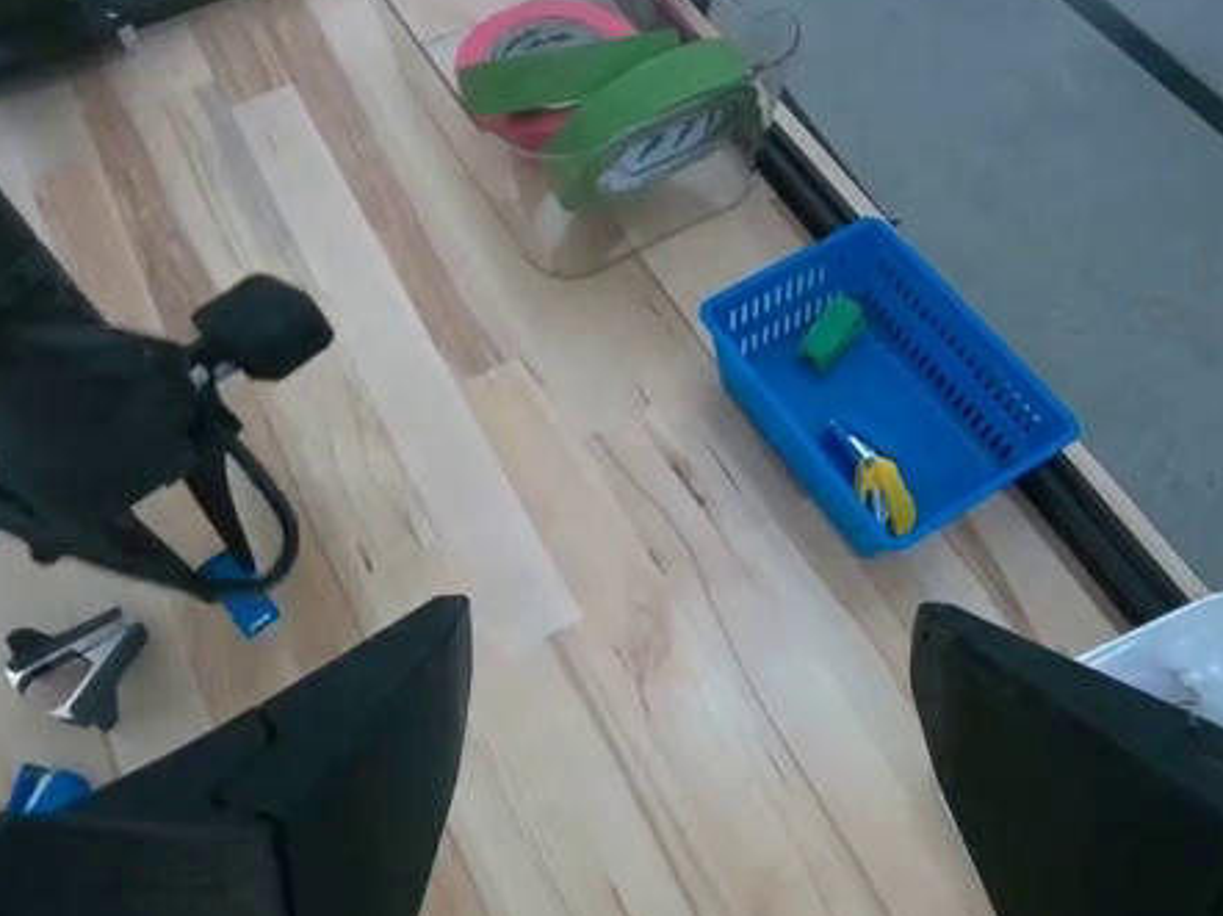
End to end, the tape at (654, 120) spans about 11 cm.
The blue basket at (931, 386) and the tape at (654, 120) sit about 20 cm from each other.
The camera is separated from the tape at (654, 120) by 43 cm.
